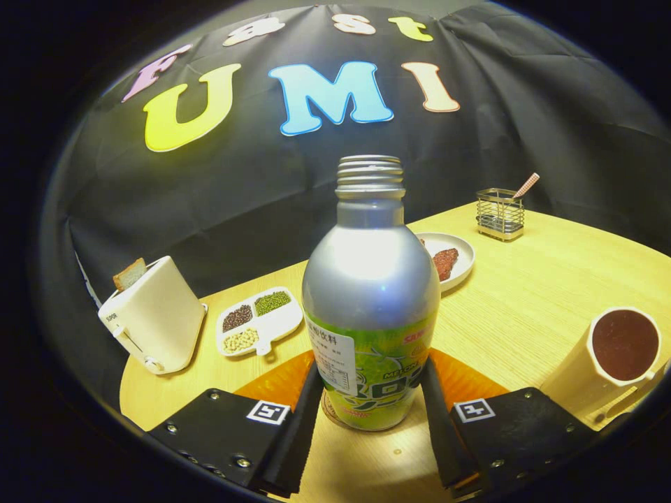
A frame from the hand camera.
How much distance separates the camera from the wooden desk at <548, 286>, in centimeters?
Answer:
It's roughly 21.7cm from the lens.
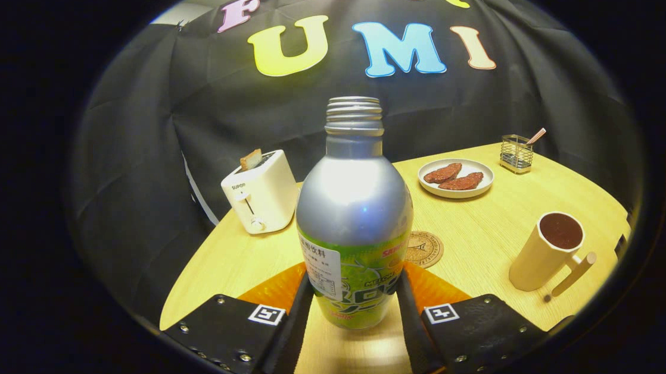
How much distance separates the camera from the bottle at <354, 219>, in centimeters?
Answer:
It's roughly 8.0cm from the lens.
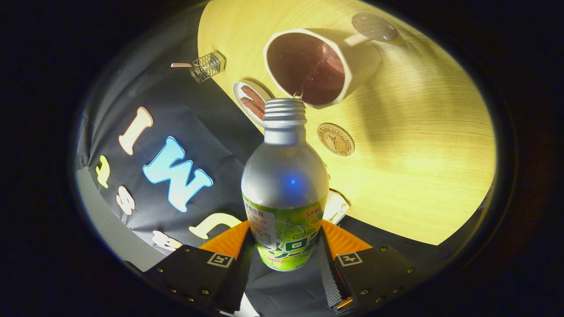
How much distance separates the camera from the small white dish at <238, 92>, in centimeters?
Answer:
It's roughly 40.5cm from the lens.
